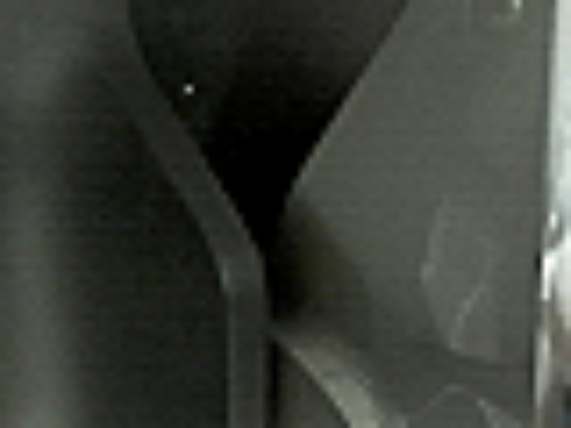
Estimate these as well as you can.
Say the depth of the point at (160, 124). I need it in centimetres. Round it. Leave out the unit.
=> 15
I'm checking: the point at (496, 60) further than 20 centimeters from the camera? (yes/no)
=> no
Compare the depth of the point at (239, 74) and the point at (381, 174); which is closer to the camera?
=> point at (381, 174)
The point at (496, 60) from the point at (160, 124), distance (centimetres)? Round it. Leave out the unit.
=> 7
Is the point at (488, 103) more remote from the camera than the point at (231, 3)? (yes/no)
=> no
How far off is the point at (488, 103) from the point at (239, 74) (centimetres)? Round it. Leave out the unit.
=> 11
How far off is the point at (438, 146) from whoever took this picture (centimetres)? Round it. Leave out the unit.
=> 12
